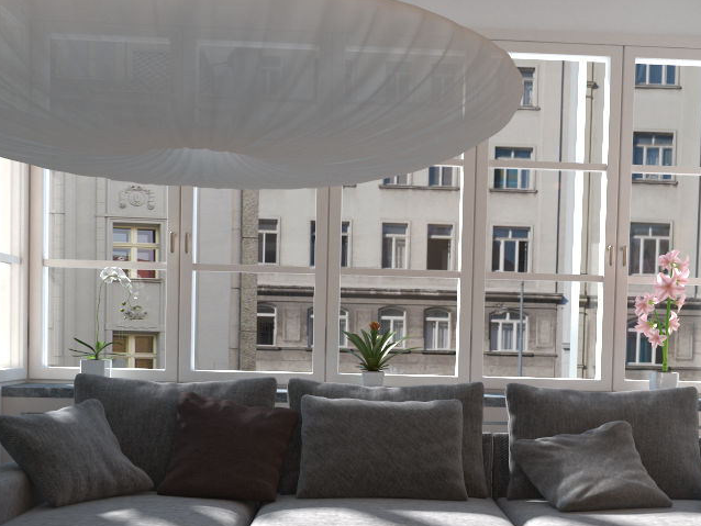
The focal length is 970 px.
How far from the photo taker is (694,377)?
167ft

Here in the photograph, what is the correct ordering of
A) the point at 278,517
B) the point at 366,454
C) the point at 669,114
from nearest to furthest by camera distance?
the point at 278,517
the point at 366,454
the point at 669,114

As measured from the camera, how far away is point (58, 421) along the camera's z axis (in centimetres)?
363

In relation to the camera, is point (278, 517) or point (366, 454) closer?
point (278, 517)

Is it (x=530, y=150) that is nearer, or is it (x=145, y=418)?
(x=145, y=418)

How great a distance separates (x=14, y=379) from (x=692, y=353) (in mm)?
50841

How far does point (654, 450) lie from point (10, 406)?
2.74 m

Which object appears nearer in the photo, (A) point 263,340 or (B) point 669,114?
(B) point 669,114

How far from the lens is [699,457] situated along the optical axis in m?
3.89

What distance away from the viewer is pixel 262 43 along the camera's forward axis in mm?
1670

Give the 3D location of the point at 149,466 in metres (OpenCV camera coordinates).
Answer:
(-0.79, 0.80, 3.81)

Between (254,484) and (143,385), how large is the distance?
0.70 meters

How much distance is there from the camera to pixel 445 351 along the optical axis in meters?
58.2

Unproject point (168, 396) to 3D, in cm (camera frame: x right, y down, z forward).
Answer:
(-74, 54, 395)

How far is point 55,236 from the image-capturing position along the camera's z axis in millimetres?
62653

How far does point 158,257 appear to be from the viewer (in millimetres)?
61805

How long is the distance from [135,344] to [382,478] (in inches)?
2341

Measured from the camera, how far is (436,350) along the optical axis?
5837cm

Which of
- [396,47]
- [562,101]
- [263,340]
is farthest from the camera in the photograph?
[263,340]

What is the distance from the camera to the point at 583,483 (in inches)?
139

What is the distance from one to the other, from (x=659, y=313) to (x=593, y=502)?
51137 mm

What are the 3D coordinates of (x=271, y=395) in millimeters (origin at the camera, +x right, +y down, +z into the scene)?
(-323, 548, 3993)

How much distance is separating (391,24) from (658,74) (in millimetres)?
55169
